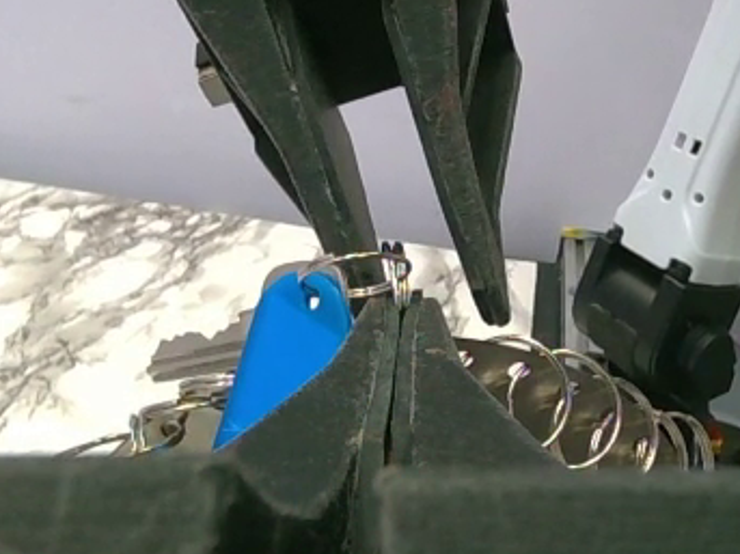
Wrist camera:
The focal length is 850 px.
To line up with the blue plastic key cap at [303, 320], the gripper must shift left.
